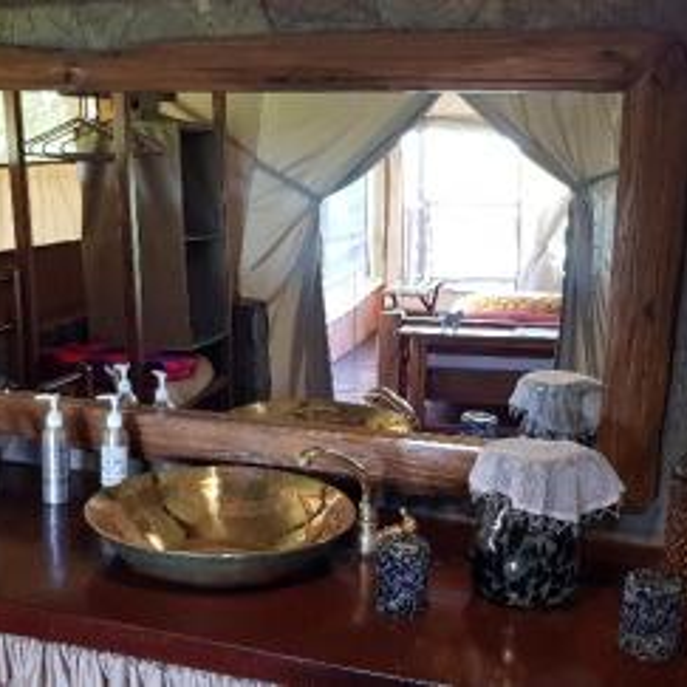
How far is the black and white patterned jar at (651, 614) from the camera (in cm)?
138.5
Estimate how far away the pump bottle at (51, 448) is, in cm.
190.5
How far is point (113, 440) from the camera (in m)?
1.869
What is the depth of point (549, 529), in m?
1.509
